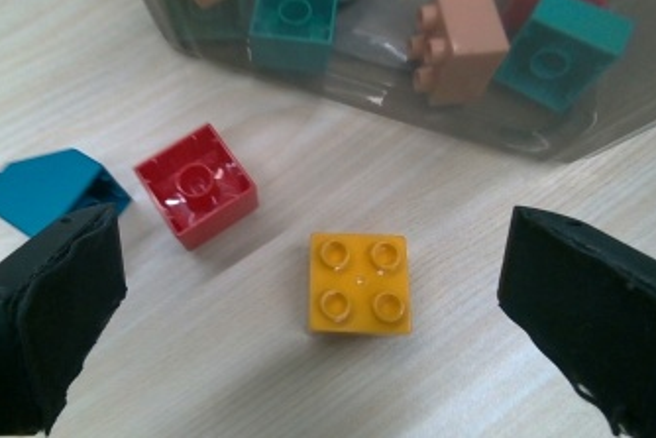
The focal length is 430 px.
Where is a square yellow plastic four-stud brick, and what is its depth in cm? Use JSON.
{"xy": [360, 283], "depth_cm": 13.7}
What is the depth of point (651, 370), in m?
0.060
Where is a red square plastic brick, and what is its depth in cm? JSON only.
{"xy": [195, 183], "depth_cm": 15.6}
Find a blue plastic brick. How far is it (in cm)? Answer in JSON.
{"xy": [44, 189], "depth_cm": 13.9}
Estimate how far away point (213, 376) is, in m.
0.147
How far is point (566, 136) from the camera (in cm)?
15.5
